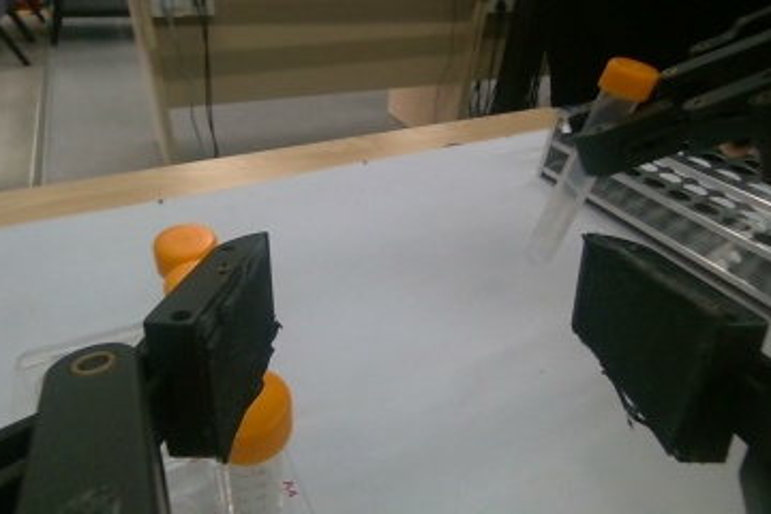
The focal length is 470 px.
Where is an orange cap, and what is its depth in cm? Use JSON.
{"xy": [264, 431], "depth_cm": 10.6}
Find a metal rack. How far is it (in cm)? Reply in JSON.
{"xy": [744, 236], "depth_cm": 34.2}
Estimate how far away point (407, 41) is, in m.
1.652
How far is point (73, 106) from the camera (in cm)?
227.2
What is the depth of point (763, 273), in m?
0.341
